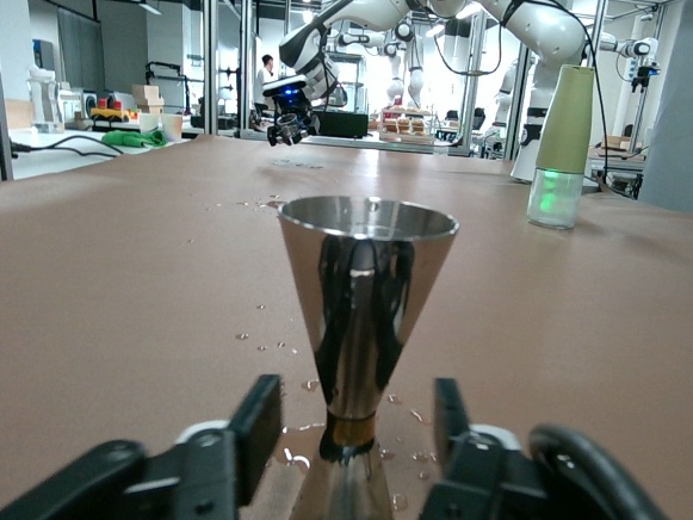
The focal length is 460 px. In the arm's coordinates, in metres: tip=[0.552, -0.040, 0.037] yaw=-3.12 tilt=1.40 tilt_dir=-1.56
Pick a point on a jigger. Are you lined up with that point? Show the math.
Jigger: pixel (366, 257)
Spot straight below the gripper: (351, 504)
Offset right in the picture: about 0.002 m
Offset up in the picture: about -0.039 m, after correcting for the viewing angle (in raw pixels, the point is above the landing spot)
Picture right, in the arm's axes = (cos(yaw), sin(yaw)) = (cos(-3.12), sin(-3.12)) = (-1.000, -0.022)
Picture up, in the arm's axes = (-sin(yaw), cos(yaw)) = (0.022, -1.000)
Move = offset right * picture right + offset up * picture up = 0.002 * (-1.000, -0.022) + (-0.039) * (0.022, -1.000) = (-0.003, 0.039) m
Target = tip + move = (0.552, -0.040) + (-0.003, 0.039) = (0.549, -0.001) m
Length of the move = sqrt((-0.003)^2 + 0.039^2) = 0.039 m
Lined up (within 0.02 m)? 0.039 >= 0.02, so no
